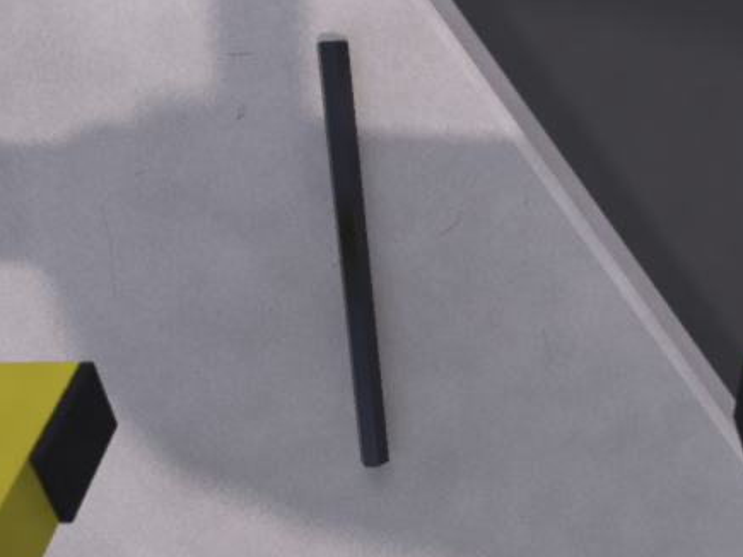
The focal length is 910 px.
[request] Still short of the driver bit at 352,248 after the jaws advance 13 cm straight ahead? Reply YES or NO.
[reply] NO
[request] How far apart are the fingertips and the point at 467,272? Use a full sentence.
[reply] The distance from the fingertips to the point at 467,272 is 5.7 cm.
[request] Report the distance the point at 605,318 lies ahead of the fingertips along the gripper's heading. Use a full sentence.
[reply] Along where the gripper points, the separation between its tips and the point at 605,318 is 4.7 cm.
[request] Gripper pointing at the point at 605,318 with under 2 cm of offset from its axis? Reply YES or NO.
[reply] NO
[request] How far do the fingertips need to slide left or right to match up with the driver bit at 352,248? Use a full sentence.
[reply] The off-center distance of the driver bit at 352,248 from the gripper centerline is 1.7 cm left.
